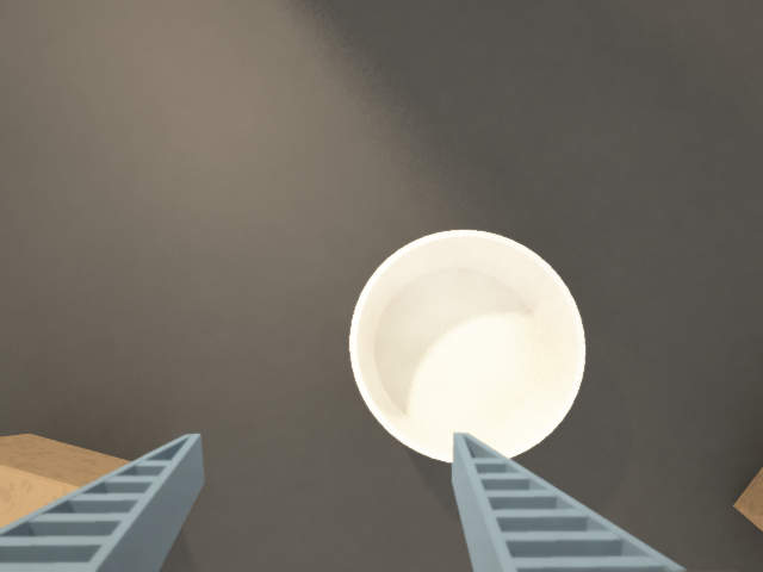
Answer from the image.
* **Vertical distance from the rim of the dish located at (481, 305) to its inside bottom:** 1.1 in
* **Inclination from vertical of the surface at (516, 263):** 6 deg
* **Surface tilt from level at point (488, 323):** 0 deg
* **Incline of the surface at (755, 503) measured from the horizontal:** 90 deg
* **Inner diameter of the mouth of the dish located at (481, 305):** 2.8 in
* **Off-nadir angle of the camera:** 12 deg
